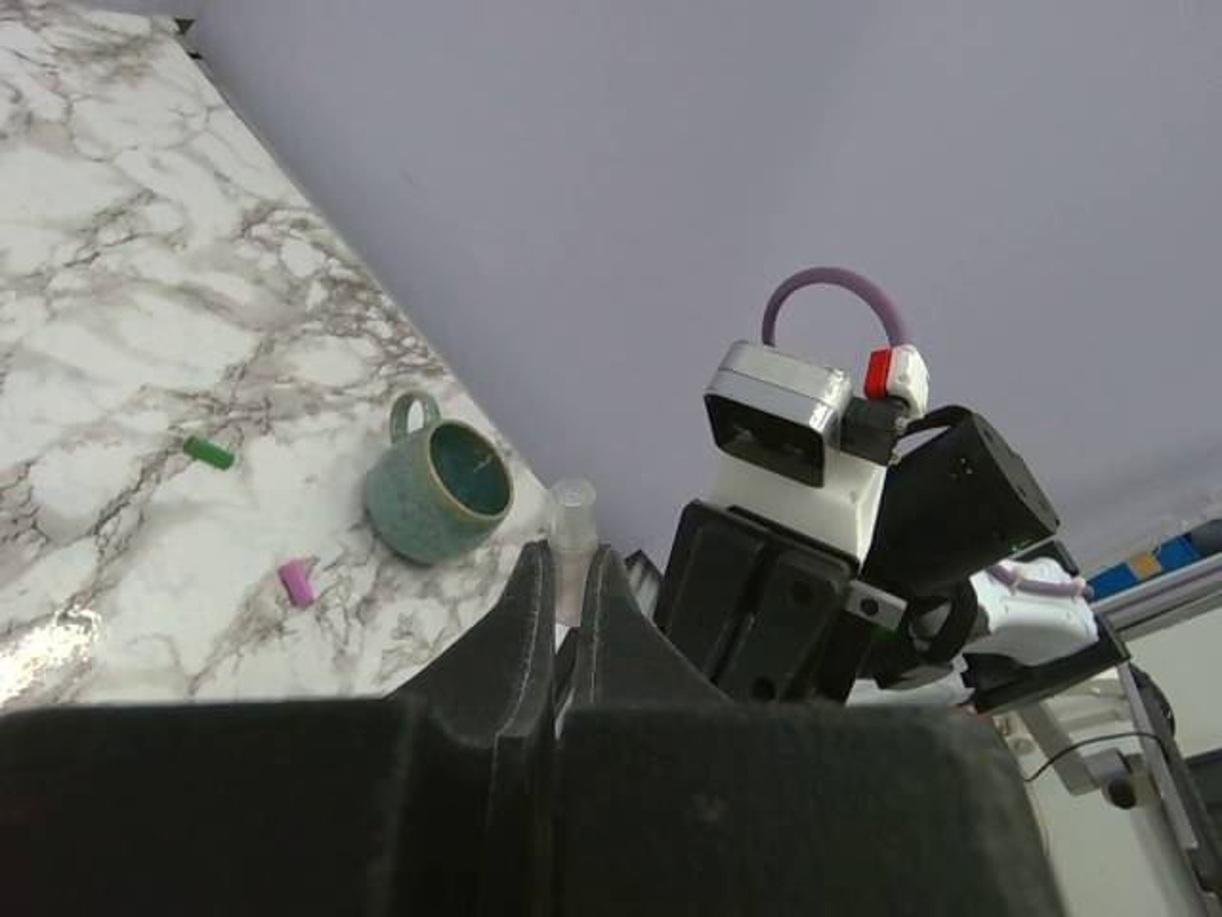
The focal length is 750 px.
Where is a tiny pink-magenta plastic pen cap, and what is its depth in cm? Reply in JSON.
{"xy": [296, 583], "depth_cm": 51.3}
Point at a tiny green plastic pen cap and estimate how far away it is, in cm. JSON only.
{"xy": [209, 451], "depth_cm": 51.3}
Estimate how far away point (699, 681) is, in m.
0.082
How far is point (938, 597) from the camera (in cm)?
34.8
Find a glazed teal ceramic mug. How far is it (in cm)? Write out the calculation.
Position in the image: (440, 491)
Opposite edges: (388, 545), (472, 429)
Size in pixels = sqrt((472 - 388)**2 + (545 - 429)**2) = 143 px
Real size ~ 11.6 cm
Distance = focal length * real size / size in pixels = 750 * 11.6 / 143 = 60.8 cm
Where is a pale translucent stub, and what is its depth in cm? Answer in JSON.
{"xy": [571, 512], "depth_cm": 14.5}
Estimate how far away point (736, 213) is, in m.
0.721
